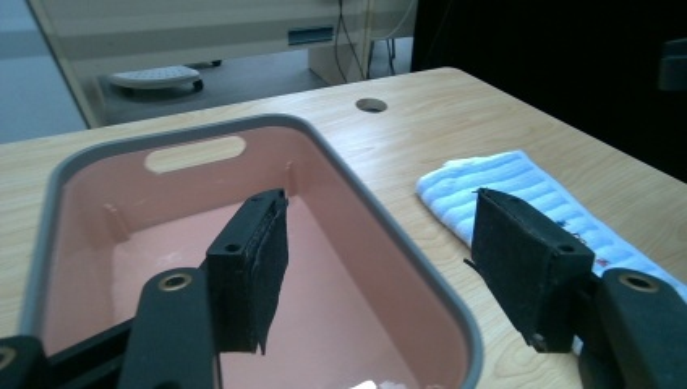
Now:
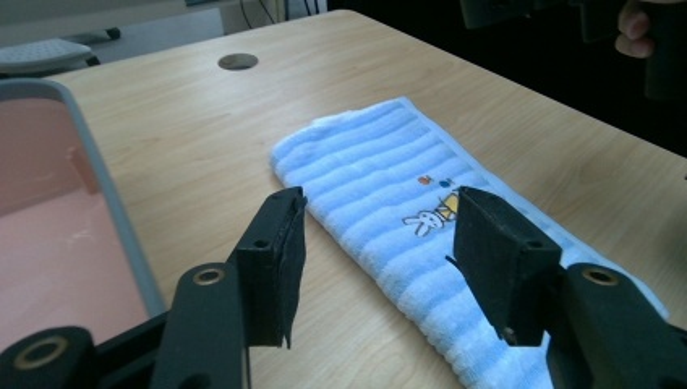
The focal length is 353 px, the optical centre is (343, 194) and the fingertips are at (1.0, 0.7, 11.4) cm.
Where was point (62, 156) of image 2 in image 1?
[280, 166]
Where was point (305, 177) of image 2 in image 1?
[449, 204]
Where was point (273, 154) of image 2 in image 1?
[419, 184]
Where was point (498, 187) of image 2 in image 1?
[606, 231]
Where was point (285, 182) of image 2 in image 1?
[432, 206]
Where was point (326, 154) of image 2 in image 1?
[462, 189]
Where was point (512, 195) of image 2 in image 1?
[618, 240]
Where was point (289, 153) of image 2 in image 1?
[434, 184]
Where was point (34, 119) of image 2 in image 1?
[273, 140]
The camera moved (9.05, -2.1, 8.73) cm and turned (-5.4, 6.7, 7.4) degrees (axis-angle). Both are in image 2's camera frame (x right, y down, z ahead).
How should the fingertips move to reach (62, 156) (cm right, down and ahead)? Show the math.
In image 1: (280, 166)
Lens distortion: small
With the camera's turn undone = (280, 166) rotated by (5.4, -6.7, -7.4) degrees = (230, 142)
Parallax in x = 230 - 62 = 168 px
Pixels from centre = 230 - 343 = -113 px
Depth = (focal length * move right - pixels from centre * move ahead) / parallax = (353 * 9.05 - (-113) * 8.73) / 168 = (3194.65 - (-986.49)) / 168 = 4181.14 / 168 = 24.9 cm
Right of the camera: about -20.1 cm
Down from the camera: about -2.7 cm
Offset = (right, down, depth) - fingertips = (-20.1, -2.7, 24.9) - (1.0, 0.7, 11.4) = (-21.1, -3.4, 13.5) cm
Would the fingertips close on that exact spot? no
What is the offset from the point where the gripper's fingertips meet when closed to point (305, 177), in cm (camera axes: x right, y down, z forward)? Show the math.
In image 1: (449, 204)
Lens distortion: small
With the camera's turn undone = (449, 204) rotated by (5.4, -6.7, -7.4) degrees = (404, 160)
Parallax in x = 404 - 305 = 99 px
Pixels from centre = 404 - 343 = 61 px
Depth = (focal length * move right - pixels from centre * move ahead) / parallax = (353 * 9.05 - 61 * 8.73) / 99 = (3194.65 - 532.53) / 99 = 2662.12 / 99 = 26.9 cm
Right of the camera = (x - centre x) * depth / focal length = (305 - 343) * 26.9 / 353 = -2.9 cm
Down from the camera = (y - centre y) * depth / focal length = (177 - 194) * 26.9 / 353 = -1.3 cm
Offset = (right, down, depth) - fingertips = (-2.9, -1.3, 26.9) - (1.0, 0.7, 11.4) = (-3.9, -2.0, 15.5) cm
Would the fingertips close on that exact spot? no
